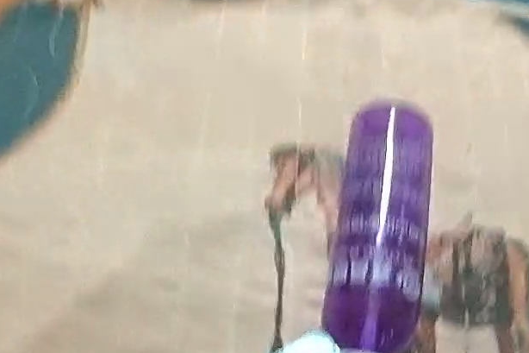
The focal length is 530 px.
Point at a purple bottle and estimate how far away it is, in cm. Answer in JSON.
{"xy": [373, 292], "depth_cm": 16.0}
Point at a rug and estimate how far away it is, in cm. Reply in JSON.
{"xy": [58, 175], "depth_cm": 20.0}
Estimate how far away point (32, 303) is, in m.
0.18
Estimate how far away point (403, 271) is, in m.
0.16
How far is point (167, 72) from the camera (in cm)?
22.0
